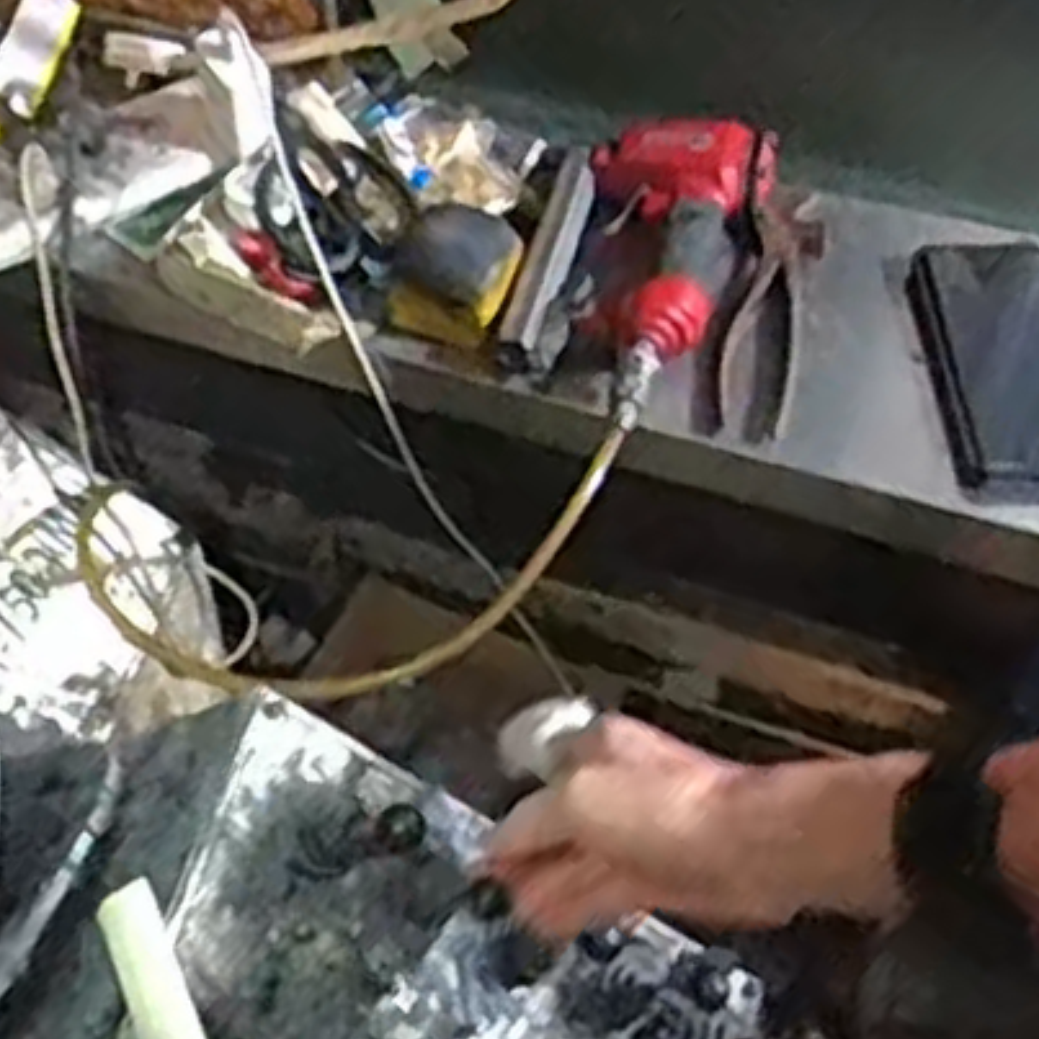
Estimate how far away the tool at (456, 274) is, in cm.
93.7
